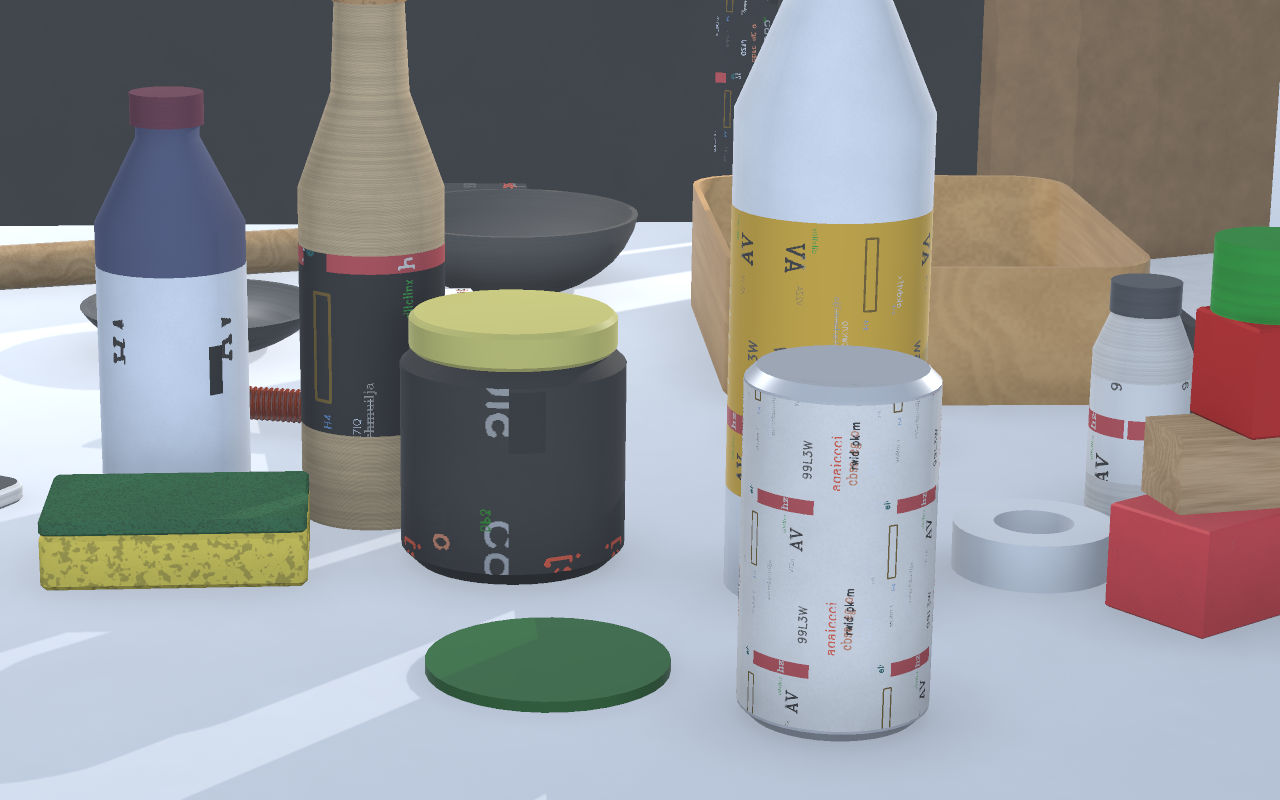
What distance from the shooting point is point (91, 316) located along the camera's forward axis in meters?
1.428

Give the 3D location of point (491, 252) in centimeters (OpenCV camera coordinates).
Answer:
(-8.1, -8.0, 153.7)

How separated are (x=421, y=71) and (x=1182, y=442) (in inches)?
34.25

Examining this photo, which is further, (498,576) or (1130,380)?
(1130,380)

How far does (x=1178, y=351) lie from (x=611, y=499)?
0.833 feet

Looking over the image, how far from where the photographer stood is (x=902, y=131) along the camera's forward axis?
3.373 ft

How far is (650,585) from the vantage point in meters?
1.097

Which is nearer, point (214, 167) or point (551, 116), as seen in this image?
point (214, 167)

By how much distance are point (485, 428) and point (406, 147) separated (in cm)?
13.2

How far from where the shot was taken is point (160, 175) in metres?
1.135

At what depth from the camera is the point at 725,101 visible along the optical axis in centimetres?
168.3

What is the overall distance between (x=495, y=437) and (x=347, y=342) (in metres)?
0.100

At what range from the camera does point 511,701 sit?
37.94 inches

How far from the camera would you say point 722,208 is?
1.585 meters

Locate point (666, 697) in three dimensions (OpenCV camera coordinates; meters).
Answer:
(0.009, 0.103, 0.979)

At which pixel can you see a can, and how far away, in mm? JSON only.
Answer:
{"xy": [837, 541], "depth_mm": 919}

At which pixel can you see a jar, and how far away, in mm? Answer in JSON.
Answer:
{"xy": [513, 436], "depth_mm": 1074}

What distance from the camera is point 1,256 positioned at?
157.1 cm

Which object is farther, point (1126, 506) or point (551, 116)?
point (551, 116)
